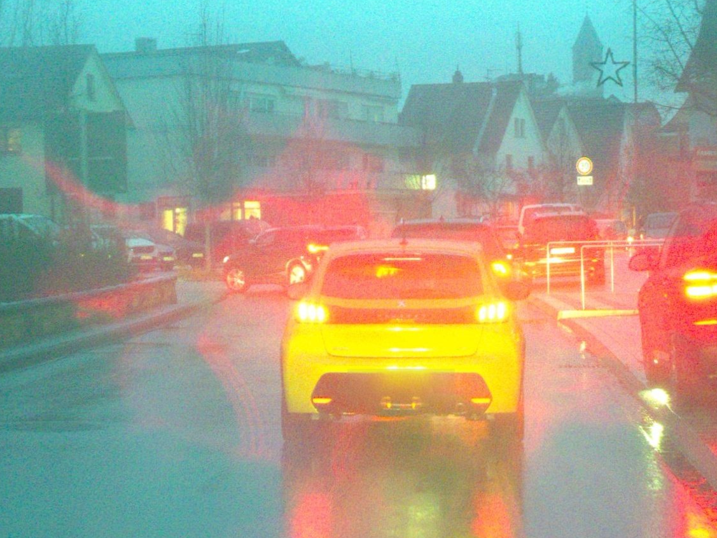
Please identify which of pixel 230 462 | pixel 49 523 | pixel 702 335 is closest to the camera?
pixel 49 523

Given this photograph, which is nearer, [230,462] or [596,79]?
[230,462]

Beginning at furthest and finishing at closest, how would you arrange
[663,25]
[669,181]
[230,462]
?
1. [669,181]
2. [663,25]
3. [230,462]

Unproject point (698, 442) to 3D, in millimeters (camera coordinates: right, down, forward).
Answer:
(2356, 1194, 15032)

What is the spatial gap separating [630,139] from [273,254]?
63.3m

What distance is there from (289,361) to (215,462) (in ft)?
3.14

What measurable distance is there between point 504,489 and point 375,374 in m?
1.16

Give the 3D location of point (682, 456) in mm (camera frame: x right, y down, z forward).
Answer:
(2184, 1260, 14658)

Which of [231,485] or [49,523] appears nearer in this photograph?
[49,523]

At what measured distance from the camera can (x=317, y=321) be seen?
48.3 ft

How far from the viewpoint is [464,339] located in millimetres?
14624

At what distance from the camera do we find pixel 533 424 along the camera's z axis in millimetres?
14612

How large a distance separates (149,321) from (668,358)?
47.2 ft

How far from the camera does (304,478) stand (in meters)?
14.4

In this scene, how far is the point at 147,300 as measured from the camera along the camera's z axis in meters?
37.3

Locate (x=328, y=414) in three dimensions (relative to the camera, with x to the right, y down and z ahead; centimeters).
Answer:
(-20, 97, 1460)

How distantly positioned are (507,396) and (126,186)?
33.3m

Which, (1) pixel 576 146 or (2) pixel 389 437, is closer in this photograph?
(2) pixel 389 437

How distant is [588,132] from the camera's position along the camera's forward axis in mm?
77098

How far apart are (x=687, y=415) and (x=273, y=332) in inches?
161

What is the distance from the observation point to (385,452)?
14487 millimetres

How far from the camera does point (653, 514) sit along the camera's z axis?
11411mm

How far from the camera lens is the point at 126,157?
4729 centimetres
